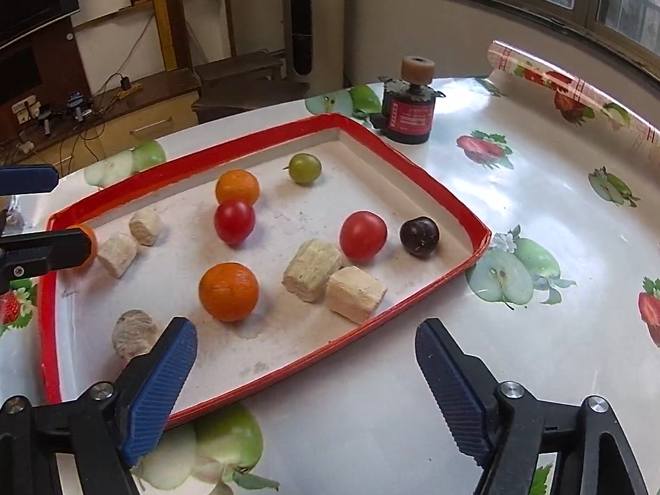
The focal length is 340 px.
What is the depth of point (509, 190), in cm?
28.6
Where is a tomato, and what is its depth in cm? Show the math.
Pixel: (364, 231)
Endpoints: (345, 221), (379, 250)
Size in pixels = sqrt((379 - 345)^2 + (250 - 221)^2) = 45 px
Physical size ≈ 3.0 cm
Distance = focal length * physical size / size in pixels = 340 * 3.0 / 45 = 22.7 cm
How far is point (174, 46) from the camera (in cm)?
166.7
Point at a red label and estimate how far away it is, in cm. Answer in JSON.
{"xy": [412, 120], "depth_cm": 32.3}
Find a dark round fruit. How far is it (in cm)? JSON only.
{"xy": [418, 233], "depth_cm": 22.0}
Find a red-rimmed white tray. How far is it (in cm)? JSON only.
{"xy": [288, 335], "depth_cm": 19.4}
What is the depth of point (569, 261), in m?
0.22
